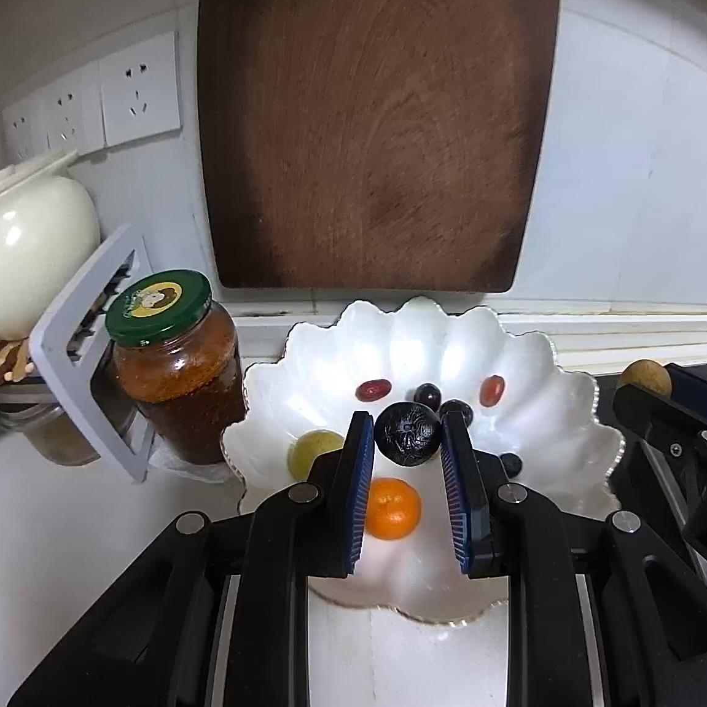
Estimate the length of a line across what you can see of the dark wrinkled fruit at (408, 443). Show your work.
True size ≈ 2.2 cm
Edge pixels: (408, 402), (408, 467)
Size in pixels = 467 - 402 = 65 px
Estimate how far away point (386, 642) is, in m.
0.180
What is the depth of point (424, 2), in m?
0.191
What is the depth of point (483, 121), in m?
0.248
